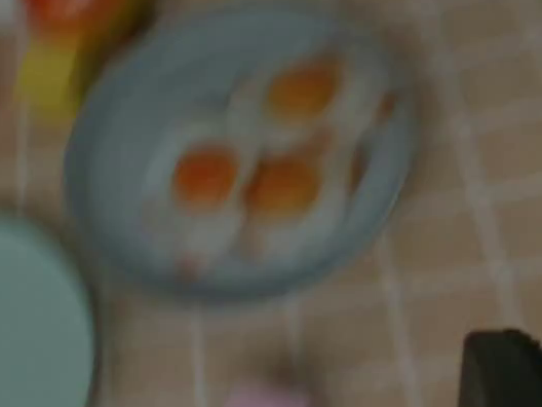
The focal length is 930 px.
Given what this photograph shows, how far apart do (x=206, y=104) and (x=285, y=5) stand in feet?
0.222

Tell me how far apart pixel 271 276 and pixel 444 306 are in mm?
81

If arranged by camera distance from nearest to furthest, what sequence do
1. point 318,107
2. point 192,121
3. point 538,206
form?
point 538,206
point 318,107
point 192,121

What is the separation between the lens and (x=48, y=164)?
522 millimetres

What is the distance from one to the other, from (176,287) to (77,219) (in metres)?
0.068

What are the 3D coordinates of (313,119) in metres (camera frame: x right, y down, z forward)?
(0.021, -0.042, 0.463)

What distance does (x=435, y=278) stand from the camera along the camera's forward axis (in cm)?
42.3

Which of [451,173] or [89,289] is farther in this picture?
[89,289]

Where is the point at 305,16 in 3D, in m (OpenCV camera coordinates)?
(0.018, -0.099, 0.493)

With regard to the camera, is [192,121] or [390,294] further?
[192,121]

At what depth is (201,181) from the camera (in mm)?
466

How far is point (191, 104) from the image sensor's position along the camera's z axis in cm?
50.4

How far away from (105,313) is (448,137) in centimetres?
19.1

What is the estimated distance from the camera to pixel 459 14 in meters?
0.481

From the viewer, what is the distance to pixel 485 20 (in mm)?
475

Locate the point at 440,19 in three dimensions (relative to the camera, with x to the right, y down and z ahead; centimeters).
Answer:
(8.8, -9.5, 48.3)

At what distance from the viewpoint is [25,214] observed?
1.676 feet

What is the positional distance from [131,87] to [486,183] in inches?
7.98

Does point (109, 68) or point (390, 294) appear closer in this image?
point (390, 294)

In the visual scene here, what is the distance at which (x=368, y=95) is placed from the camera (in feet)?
1.505

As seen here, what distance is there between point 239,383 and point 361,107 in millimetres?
146

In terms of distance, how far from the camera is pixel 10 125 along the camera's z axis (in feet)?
1.783

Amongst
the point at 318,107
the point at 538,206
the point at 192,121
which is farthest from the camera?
the point at 192,121
